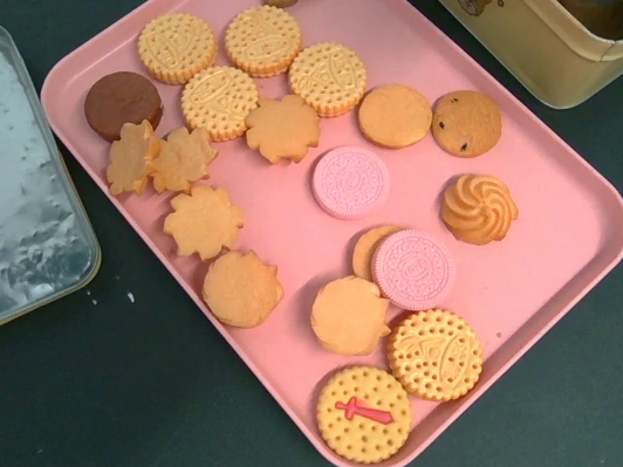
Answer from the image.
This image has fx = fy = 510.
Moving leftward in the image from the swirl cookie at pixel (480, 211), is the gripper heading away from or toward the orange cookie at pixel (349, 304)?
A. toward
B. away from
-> A
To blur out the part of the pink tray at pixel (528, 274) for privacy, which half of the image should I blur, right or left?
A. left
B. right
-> B
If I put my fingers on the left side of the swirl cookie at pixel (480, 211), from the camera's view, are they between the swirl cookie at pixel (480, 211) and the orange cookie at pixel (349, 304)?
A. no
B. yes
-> B
